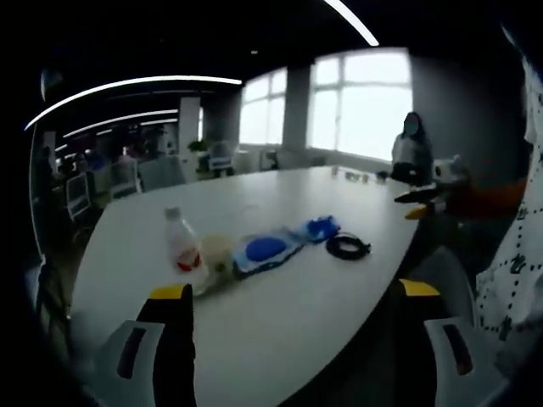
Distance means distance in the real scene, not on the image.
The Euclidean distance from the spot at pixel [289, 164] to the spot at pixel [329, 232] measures 133 centimeters.
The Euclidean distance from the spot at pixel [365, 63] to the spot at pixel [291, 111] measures 164 centimeters.
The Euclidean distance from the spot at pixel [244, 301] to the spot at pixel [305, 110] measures 319 centimeters.
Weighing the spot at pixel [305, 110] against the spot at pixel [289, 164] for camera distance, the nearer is the spot at pixel [289, 164].
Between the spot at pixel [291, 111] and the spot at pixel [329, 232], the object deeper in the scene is the spot at pixel [291, 111].
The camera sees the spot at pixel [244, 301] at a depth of 29 centimeters.
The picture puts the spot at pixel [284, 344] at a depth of 22 centimeters.
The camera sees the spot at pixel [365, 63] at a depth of 184 centimeters.
